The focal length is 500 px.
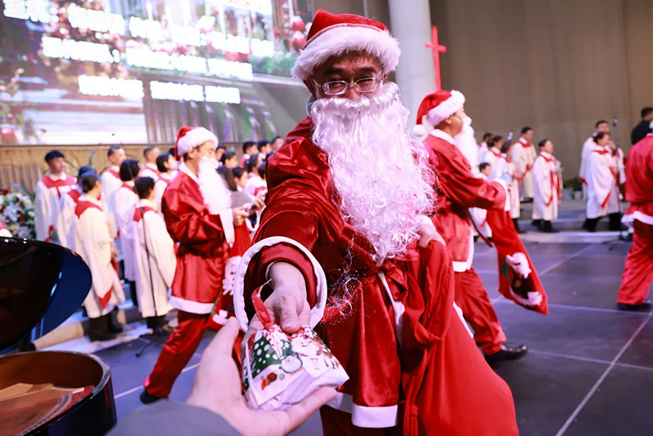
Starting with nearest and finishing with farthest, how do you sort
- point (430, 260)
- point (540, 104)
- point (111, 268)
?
point (430, 260)
point (111, 268)
point (540, 104)

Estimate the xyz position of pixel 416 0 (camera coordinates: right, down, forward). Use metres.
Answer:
(2.08, -5.01, 11.48)

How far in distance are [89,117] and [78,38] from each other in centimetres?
119

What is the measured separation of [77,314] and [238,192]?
2.62 meters

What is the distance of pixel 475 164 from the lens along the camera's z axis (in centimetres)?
404

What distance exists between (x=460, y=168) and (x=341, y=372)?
2.41m

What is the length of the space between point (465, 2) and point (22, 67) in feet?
39.6

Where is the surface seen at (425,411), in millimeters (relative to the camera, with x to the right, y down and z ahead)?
(292, 571, 1469)

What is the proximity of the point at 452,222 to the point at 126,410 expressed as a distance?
8.10ft

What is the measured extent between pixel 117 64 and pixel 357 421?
812 centimetres

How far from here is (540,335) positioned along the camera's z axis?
406 centimetres

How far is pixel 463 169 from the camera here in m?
3.09

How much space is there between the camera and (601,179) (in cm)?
809

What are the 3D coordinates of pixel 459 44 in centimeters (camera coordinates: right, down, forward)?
(400, -523, 1504)

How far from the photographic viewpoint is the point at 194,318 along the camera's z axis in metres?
3.43

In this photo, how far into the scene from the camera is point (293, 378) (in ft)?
2.70

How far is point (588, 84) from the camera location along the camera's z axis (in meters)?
13.3

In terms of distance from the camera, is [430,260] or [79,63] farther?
[79,63]

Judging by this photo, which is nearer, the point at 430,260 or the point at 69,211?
the point at 430,260

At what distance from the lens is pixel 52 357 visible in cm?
160

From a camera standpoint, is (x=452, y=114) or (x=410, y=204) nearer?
(x=410, y=204)

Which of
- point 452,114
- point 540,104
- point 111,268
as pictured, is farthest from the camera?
point 540,104

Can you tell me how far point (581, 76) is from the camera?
1334 centimetres
